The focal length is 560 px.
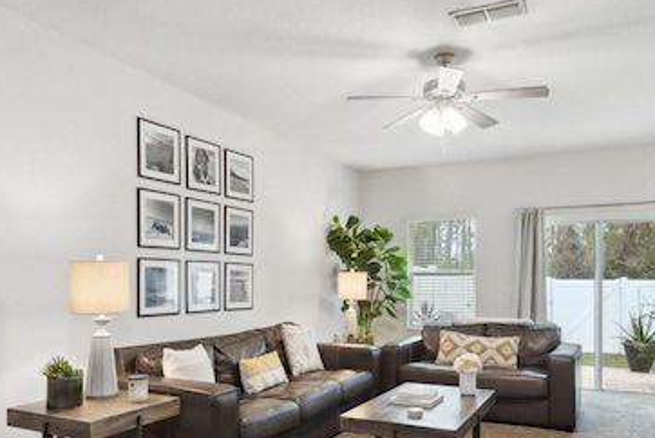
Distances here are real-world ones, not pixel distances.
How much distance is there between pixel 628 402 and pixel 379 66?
4235mm

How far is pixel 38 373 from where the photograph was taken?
3.25 metres

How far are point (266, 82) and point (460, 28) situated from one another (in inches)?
61.5

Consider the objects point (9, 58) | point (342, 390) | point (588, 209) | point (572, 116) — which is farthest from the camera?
point (588, 209)

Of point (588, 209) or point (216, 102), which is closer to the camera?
point (216, 102)

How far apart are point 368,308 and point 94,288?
13.5 ft

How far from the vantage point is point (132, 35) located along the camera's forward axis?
3.59m

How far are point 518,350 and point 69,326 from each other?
3.85 m

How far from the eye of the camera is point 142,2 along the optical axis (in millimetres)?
3193

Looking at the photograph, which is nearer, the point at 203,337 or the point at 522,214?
the point at 203,337

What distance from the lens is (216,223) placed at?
4777mm

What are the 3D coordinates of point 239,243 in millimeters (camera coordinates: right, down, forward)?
(-781, 235, 5070)

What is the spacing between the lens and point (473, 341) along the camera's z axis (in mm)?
5283

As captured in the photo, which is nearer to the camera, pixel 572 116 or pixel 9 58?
pixel 9 58

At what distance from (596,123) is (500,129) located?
0.86 meters

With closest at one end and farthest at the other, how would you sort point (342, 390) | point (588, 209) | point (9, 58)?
point (9, 58)
point (342, 390)
point (588, 209)

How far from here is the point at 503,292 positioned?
6.73 metres

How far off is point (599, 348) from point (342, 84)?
14.1ft

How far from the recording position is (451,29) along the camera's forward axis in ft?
11.3

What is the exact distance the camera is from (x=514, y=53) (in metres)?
3.75

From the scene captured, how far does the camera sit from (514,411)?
465 centimetres

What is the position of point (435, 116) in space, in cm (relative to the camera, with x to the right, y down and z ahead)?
(74, -68, 391)

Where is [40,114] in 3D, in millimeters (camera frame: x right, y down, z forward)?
(-1683, -597, 3428)
